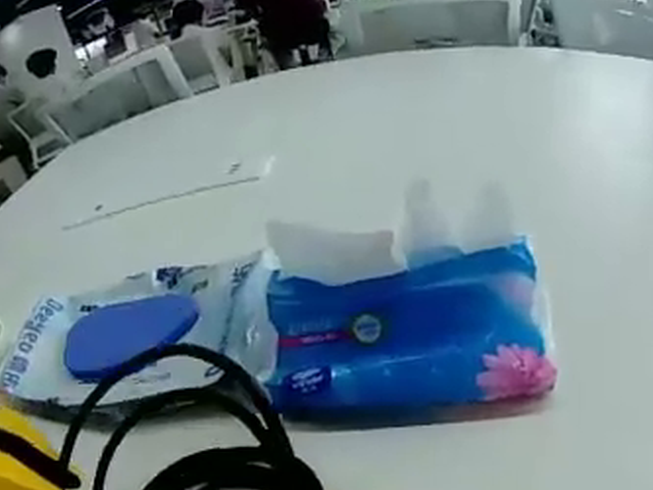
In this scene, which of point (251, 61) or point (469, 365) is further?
point (251, 61)

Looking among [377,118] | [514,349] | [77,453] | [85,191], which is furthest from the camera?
[85,191]

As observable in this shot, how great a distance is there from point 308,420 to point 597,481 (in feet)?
0.483

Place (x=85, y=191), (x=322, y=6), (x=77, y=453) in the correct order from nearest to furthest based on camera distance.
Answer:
(x=77, y=453) → (x=85, y=191) → (x=322, y=6)

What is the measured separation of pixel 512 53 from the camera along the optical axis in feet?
2.555

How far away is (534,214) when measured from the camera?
0.299m

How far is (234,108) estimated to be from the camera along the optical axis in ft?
2.459

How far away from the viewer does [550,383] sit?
0.169 m

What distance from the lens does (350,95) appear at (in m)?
0.644

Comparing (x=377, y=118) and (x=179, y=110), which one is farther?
(x=179, y=110)

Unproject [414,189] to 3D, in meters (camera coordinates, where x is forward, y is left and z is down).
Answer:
(0.359, -0.077, -0.051)

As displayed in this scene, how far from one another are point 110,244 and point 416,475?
15.45 inches

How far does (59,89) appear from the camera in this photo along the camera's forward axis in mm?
2462

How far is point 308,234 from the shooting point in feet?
0.593

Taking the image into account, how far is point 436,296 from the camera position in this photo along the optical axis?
185 mm

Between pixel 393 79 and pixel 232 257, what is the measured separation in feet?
1.655

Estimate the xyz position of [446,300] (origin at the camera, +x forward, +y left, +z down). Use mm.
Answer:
(185, -55, 24)

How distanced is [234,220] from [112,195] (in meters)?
0.283

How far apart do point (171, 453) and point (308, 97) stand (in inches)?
24.36

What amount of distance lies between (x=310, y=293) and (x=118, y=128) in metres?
1.015

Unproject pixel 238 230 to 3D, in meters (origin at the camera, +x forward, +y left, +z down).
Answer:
(0.364, 0.077, -0.014)

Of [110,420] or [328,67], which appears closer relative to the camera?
[110,420]

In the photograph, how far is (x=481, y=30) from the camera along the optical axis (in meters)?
0.897
